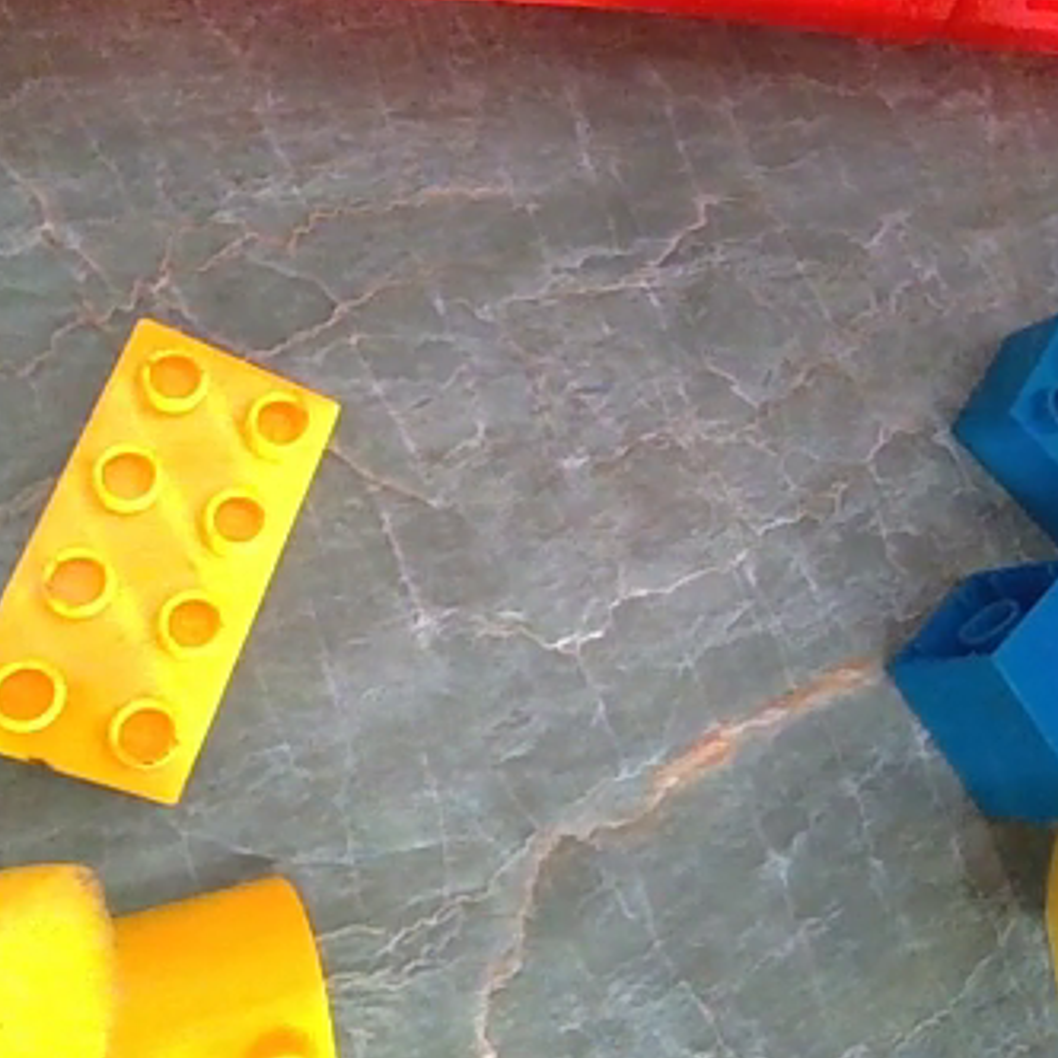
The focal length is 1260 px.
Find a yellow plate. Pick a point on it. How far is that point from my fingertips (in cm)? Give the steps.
Where the fingertips would meet: at (717, 926), depth ≈ 9.4 cm
Yellow plate: at (144, 556), depth ≈ 17.7 cm
Forward = object depth - fingertip depth = 17.7 - 9.4 = 8.3 cm
Right of the fingertips ≈ -8.0 cm
Down from the fingertips ≈ -2.1 cm
Straight-line distance = sqrt(forward^2 + right^2 + down^2) = sqrt(8.3^2 + (-8.0)^2 + (-2.1)^2) = 11.7 cm
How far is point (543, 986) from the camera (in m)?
0.202
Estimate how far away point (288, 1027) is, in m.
0.167
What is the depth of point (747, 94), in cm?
26.0
